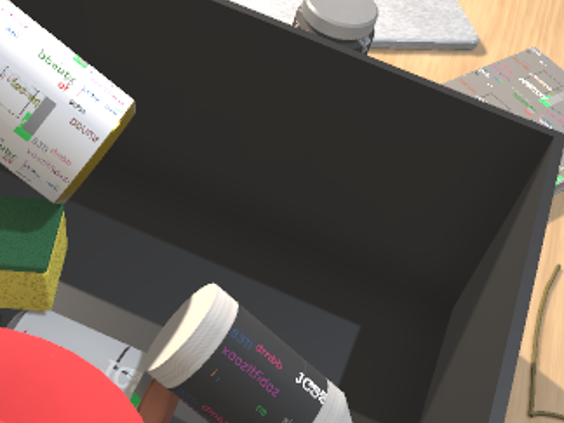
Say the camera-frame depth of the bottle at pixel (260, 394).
53.5 centimetres
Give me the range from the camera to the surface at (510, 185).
66.0 centimetres
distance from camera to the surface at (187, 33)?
66.4 centimetres
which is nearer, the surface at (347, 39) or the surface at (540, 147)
the surface at (540, 147)
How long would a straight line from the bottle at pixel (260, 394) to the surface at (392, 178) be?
20.8 centimetres
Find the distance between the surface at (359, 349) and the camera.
69.8 centimetres
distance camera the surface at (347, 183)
70.1 centimetres
